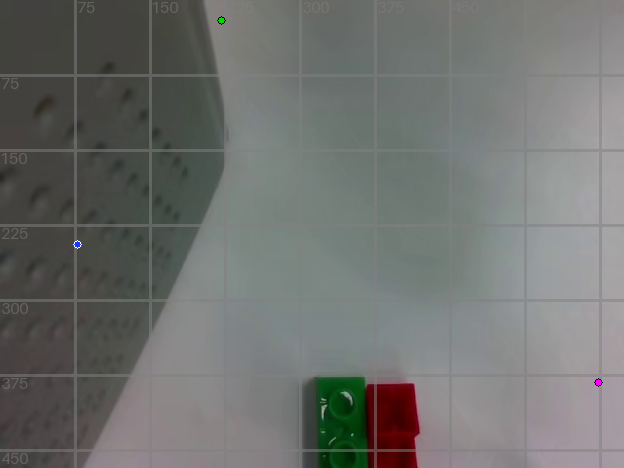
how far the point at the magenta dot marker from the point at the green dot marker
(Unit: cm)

17.5 centimetres

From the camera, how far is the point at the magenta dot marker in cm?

19.5 centimetres

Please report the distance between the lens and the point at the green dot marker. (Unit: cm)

20.7 centimetres

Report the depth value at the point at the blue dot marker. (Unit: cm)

10.2 centimetres

